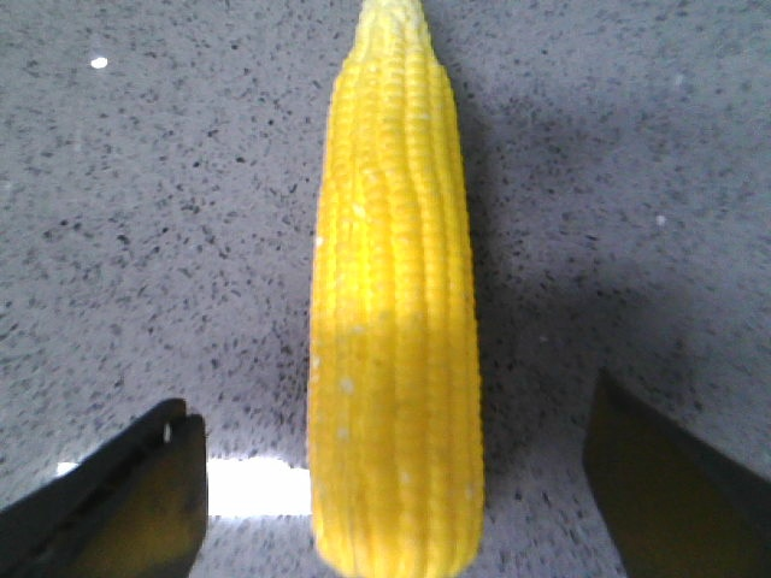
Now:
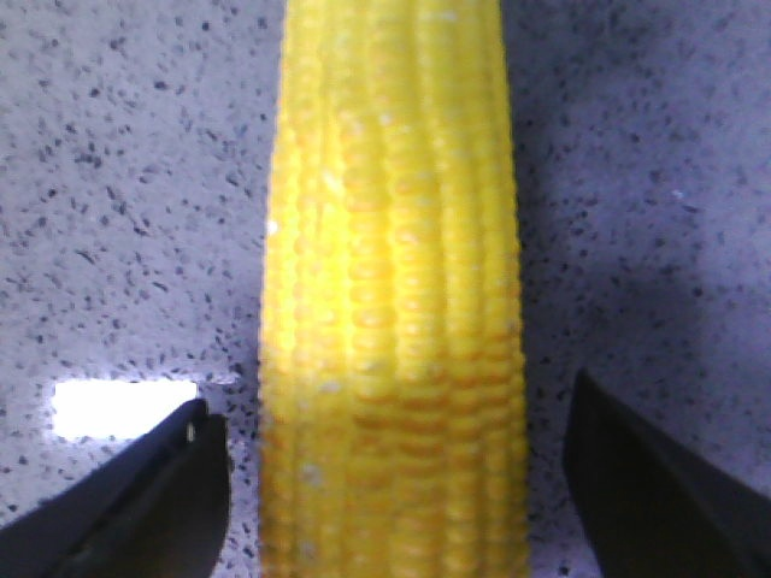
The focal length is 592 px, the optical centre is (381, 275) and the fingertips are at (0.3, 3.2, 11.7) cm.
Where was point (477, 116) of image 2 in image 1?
[443, 171]
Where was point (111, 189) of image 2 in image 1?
[205, 227]
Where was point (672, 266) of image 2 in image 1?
[581, 276]
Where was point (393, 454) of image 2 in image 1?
[395, 370]
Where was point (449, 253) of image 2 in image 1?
[427, 249]
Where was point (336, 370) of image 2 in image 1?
[360, 320]
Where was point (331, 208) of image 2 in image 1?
[357, 224]
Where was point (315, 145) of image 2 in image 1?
[347, 189]
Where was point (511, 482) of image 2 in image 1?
[468, 395]
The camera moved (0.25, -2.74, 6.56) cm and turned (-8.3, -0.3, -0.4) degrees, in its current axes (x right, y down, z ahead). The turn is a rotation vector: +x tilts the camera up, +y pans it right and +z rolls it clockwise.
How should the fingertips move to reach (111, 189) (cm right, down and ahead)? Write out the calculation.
Match in image 1: (205, 227)
Lens distortion: small
Without the rotation = (205, 227) rotated by (8.3, 0.3, 0.4) degrees = (205, 138)
Shift in x = 205 - 111 = 94 px
Pixels from centre = 205 - 381 = -176 px
Depth = (focal length * move right - pixels from centre * move ahead) / shift = (592 * 0.25 - (-176) * 6.56) / 94 = (148 - (-1154.56)) / 94 = 1302.56 / 94 = 13.9 cm
Right of the camera = (x - centre x) * depth / focal length = (111 - 381) * 13.9 / 592 = -6.3 cm
Down from the camera = (y - centre y) * depth / focal length = (189 - 275) * 13.9 / 592 = -2.0 cm
From the fingertips = (right, down, depth) - fingertips = (-6.3, -2.0, 13.9) - (0.3, 3.2, 11.7) = (-6.6, -5.2, 2.2) cm
Between the fingers? no
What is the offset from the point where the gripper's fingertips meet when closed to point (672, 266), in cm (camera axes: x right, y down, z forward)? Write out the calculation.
Match in image 1: (581, 276)
Lens distortion: small
Without the rotation = (581, 276) rotated by (8.3, 0.3, 0.4) degrees = (587, 191)
Shift in x = 587 - 672 = -85 px
Pixels from centre = 587 - 381 = 206 px
Depth = (focal length * move right - pixels from centre * move ahead) / shift = (592 * 0.25 - 206 * 6.56) / (-85) = (148 - 1351.36) / (-85) = -1203.36 / (-85) = 14.2 cm
Right of the camera = (x - centre x) * depth / focal length = (672 - 381) * 14.2 / 592 = 7.0 cm
Down from the camera = (y - centre y) * depth / focal length = (266 - 275) * 14.2 / 592 = -0.2 cm
From the fingertips = (right, down, depth) - fingertips = (7.0, -0.2, 14.2) - (0.3, 3.2, 11.7) = (6.7, -3.4, 2.5) cm
Between the fingers? no
